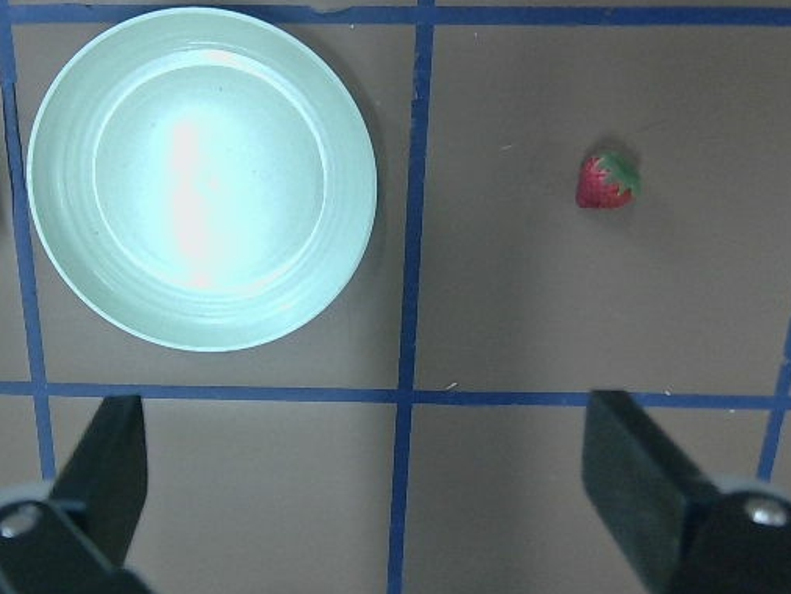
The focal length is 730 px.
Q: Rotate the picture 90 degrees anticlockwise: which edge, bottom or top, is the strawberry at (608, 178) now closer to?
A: top
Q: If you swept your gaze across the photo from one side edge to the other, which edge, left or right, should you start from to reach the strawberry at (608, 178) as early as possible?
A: right
